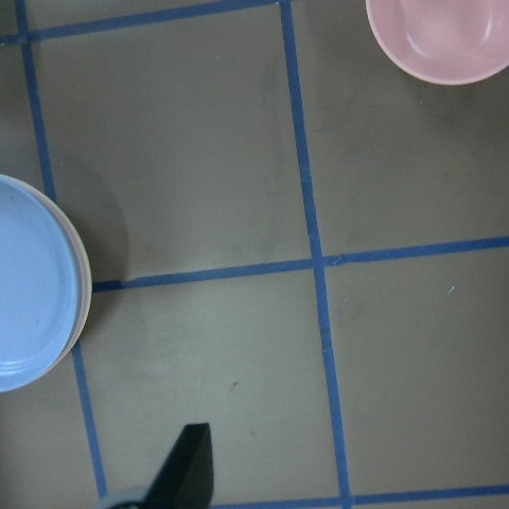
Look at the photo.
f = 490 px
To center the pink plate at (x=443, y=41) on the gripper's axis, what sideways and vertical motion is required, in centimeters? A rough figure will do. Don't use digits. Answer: Nine centimetres to the right and twenty-one centimetres up.
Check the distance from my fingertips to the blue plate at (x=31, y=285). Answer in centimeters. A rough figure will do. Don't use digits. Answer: Forty-three centimetres.
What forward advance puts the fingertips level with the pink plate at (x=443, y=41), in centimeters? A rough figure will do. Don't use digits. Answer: Twenty-nine centimetres.
